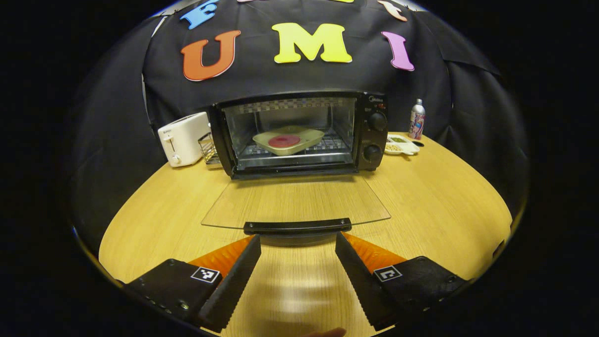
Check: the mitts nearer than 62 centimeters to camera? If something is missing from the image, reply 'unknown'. unknown
Point to the upright metal bottle. If something is missing from the image, reply 'unknown'. x=417, y=119
Where in the image can you see a white toaster? If something is missing from the image, reply 'unknown'. x=182, y=139
